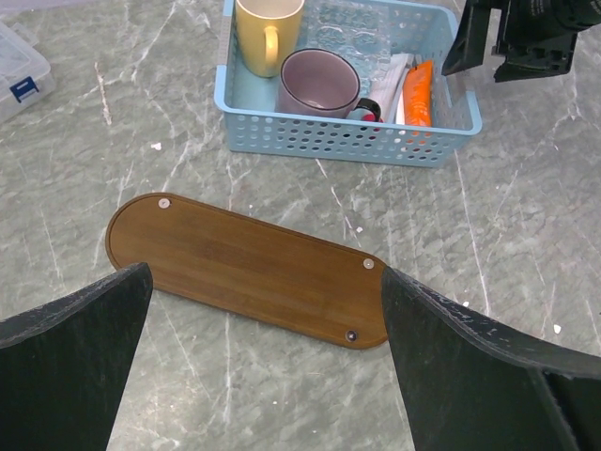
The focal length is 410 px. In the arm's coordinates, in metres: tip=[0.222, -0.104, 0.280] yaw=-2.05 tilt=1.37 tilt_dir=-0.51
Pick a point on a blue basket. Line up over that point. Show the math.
Blue basket: at (263, 132)
Where the gripper would land: (236, 374)
Offset right in the picture ≈ 0.013 m
Offset up in the picture ≈ 0.248 m
Picture right, in the arm's axes = (cos(yaw), sin(yaw)) = (cos(-2.05), sin(-2.05)) = (-0.461, -0.887)
Picture up, in the arm's axes = (-sin(yaw), cos(yaw)) = (0.887, -0.461)
Move = offset right · picture right + offset up · picture up = 0.013 · (-0.461, -0.887) + 0.248 · (0.887, -0.461) = (0.214, -0.126) m
Goal = tip + move = (0.222, -0.104) + (0.214, -0.126) = (0.436, -0.230) m
Distance to move = √(0.214² + (-0.126)²) = 0.248 m
Lined up already (within 0.02 m)? 0.248 ≥ 0.02, so no
